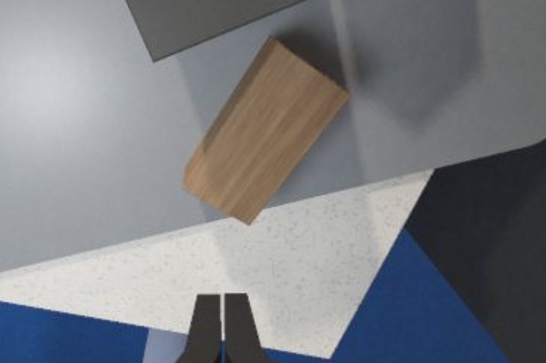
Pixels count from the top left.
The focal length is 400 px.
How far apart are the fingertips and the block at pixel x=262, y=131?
3.9 in
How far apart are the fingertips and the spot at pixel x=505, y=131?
8.0 in
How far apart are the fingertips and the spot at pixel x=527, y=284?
15.8 in
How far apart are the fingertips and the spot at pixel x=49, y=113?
6.1 in
